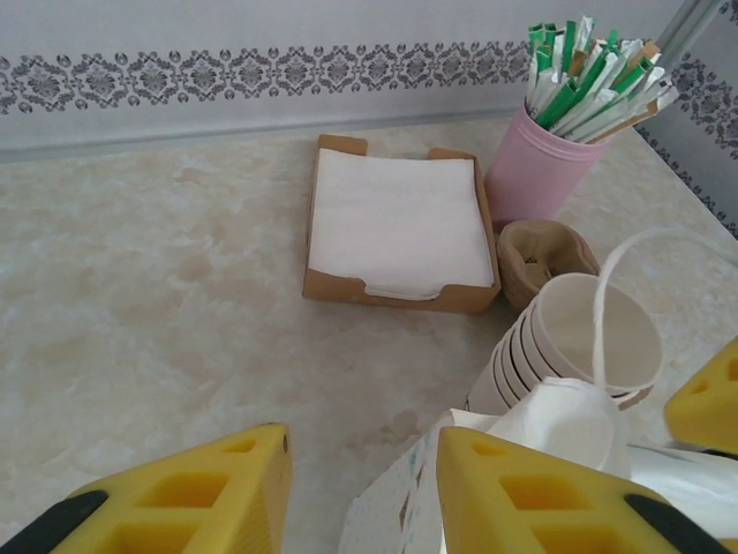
[INFO] sensor-to-point (197, 421) distance: 41 cm
[INFO] deeper of point (333, 103) and the pink cup @ (532, 174): point (333, 103)
[INFO] closer to camera (point (149, 455) vs point (346, 307)): point (149, 455)
[INFO] point (647, 298) depth (from camera): 57 cm
[INFO] camera-to-point (218, 411) distance: 42 cm
[INFO] point (619, 487) observed depth: 7 cm
